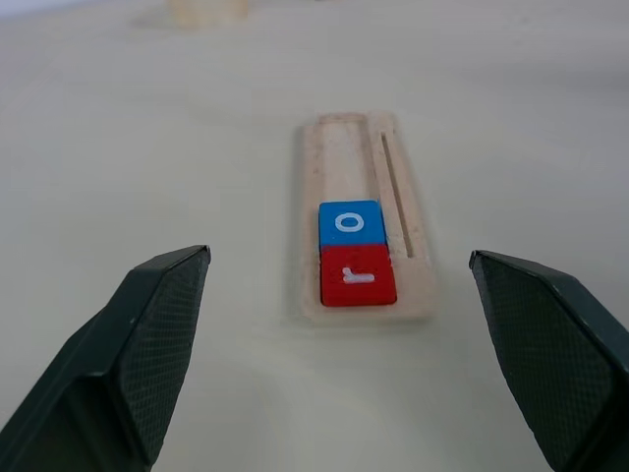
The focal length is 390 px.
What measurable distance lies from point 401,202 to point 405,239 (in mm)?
30

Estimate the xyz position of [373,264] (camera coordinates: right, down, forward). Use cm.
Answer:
(2.8, 1.2, 17.5)

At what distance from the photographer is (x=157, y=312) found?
69 mm

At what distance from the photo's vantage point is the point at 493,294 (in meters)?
0.092

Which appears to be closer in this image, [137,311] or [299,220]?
[137,311]

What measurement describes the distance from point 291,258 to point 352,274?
3.7cm

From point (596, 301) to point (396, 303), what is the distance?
103 millimetres

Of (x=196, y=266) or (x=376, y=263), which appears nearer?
(x=196, y=266)

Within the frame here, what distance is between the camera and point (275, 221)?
21.6 cm

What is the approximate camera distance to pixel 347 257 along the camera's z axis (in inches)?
7.03

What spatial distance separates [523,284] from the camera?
7.8cm

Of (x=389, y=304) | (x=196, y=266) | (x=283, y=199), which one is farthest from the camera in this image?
(x=283, y=199)

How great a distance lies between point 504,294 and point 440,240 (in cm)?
11.3

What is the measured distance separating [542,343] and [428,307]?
93mm

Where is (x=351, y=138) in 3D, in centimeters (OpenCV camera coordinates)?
(2.7, -7.1, 27.1)

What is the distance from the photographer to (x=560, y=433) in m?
0.067

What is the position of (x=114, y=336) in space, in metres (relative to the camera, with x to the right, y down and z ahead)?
(-0.032, 0.016, 0.061)

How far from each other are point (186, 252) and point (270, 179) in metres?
0.159

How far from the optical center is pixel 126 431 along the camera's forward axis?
0.201 feet

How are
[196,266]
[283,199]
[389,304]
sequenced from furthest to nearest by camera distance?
[283,199]
[389,304]
[196,266]

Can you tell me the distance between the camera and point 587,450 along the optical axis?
6.1 cm

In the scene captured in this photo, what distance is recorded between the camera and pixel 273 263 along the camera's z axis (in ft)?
0.634
